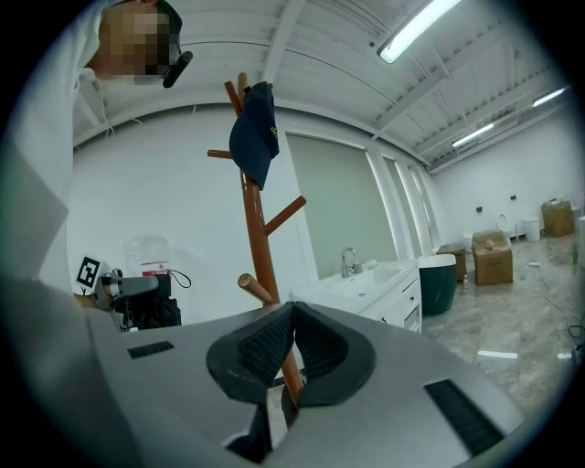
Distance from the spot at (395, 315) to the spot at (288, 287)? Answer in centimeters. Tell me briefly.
About 80.9 centimetres apart.
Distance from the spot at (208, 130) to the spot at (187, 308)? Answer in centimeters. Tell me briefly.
About 154.4 centimetres apart.
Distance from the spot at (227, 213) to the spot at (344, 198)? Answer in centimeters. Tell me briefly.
About 130.7 centimetres apart.
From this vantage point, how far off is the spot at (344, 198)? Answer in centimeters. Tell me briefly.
Depth: 159.6 centimetres.
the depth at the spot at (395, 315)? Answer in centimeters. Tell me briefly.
About 74.0 centimetres.
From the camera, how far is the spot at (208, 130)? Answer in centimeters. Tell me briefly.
About 102.3 centimetres.
